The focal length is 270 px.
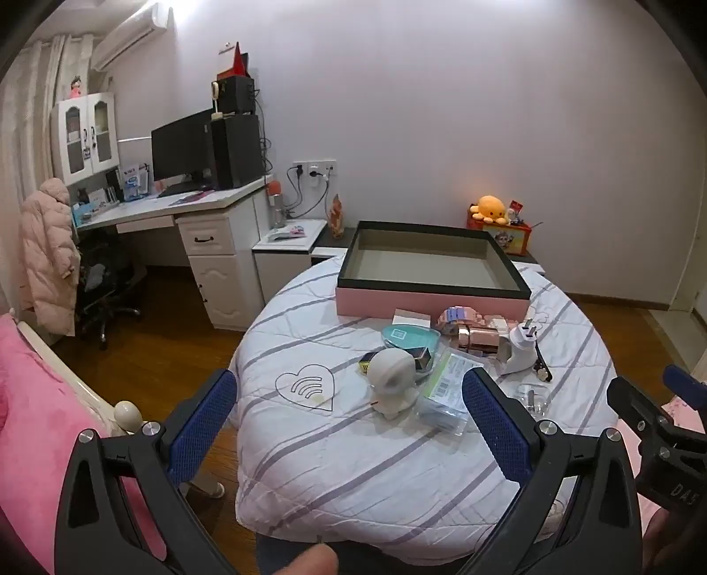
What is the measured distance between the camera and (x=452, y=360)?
0.270 metres

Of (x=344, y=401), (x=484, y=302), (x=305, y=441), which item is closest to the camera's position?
(x=305, y=441)

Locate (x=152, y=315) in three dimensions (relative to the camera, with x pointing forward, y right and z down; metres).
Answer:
(1.532, -1.342, 0.166)

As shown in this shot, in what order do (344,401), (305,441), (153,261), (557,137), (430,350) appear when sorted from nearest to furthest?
(305,441)
(344,401)
(430,350)
(557,137)
(153,261)

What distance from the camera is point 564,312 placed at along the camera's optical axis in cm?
36.3

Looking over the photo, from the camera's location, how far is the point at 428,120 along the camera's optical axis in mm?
1159

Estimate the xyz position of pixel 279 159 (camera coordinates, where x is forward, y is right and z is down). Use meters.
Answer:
(1.387, -0.384, -0.743)

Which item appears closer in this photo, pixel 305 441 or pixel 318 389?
pixel 305 441

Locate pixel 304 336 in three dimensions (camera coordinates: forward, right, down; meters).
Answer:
(0.350, -0.055, 0.059)

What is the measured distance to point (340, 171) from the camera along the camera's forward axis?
138.4cm

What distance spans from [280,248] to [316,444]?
112.8 centimetres

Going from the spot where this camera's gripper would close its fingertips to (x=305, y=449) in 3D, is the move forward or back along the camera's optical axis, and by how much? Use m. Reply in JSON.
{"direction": "forward", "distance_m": 0.090}

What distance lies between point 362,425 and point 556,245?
1.793 m

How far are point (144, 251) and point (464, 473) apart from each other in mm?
2646

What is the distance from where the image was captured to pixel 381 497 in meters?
0.178

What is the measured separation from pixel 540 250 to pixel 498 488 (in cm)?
171.0

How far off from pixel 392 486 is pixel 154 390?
1.347 m

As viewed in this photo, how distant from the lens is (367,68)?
41.03 inches

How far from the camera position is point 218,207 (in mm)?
1019

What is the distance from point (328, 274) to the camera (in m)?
0.484

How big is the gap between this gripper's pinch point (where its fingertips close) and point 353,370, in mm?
180

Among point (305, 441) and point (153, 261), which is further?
point (153, 261)

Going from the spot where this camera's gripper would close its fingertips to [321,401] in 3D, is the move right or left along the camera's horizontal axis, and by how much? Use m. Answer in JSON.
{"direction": "left", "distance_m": 0.026}

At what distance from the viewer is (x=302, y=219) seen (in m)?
1.535

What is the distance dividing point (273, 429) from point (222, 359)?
3.808ft

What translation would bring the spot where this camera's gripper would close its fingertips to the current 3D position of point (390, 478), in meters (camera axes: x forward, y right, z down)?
(0.061, 0.038, 0.126)

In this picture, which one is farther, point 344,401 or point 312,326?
point 312,326
